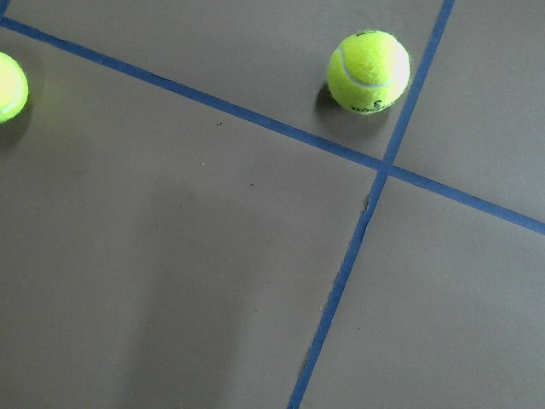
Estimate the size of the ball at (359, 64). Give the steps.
Actual size: about 6.4 cm
Opposite edges: (339, 44), (395, 99)
Apparent size = sqrt((395 - 339)^2 + (99 - 44)^2) = 78 px
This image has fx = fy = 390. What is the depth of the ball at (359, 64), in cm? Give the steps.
Depth = focal length * actual size / apparent size = 390 * 6.4 / 78 = 32.0 cm
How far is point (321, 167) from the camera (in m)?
0.367
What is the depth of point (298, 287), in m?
0.361
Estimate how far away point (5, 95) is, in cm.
33.3
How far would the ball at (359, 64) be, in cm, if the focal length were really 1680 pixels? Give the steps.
Depth = focal length * actual size / apparent size = 1680 * 6.4 / 78 = 137.8 cm
